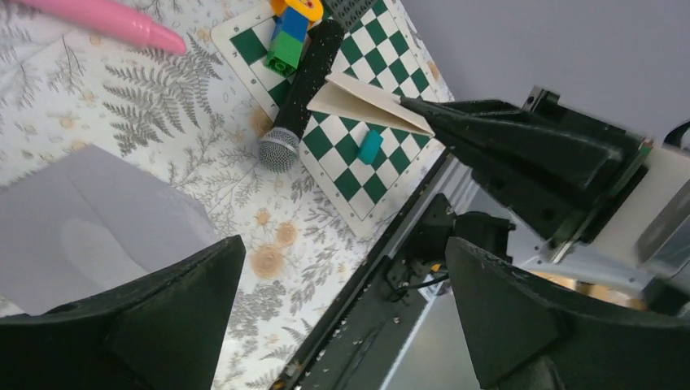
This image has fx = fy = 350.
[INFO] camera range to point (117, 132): 34 cm
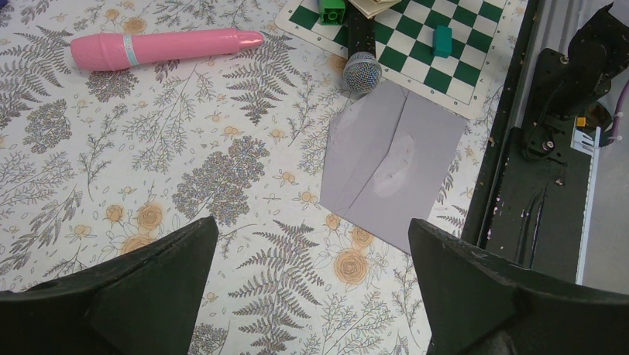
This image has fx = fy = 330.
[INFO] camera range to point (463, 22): 55 cm
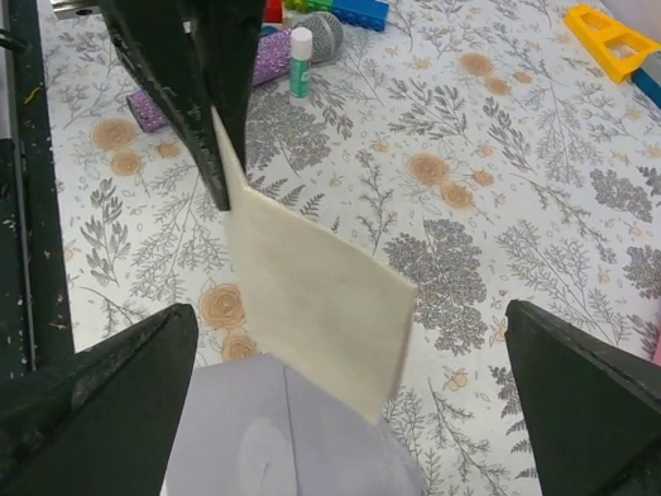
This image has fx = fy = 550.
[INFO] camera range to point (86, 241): 46 cm
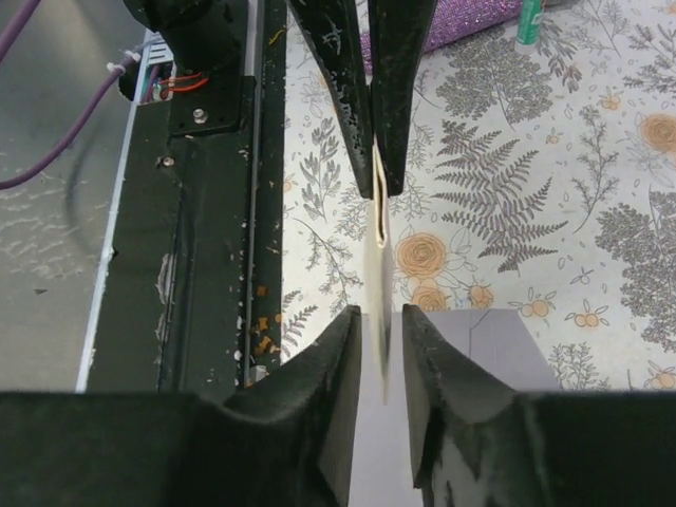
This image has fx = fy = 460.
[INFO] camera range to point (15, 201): 46 cm
